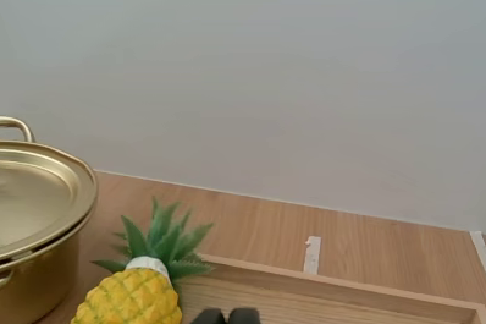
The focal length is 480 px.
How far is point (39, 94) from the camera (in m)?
0.49
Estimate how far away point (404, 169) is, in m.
0.47
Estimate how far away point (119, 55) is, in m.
0.46
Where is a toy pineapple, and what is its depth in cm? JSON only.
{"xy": [126, 320], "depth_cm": 23.9}
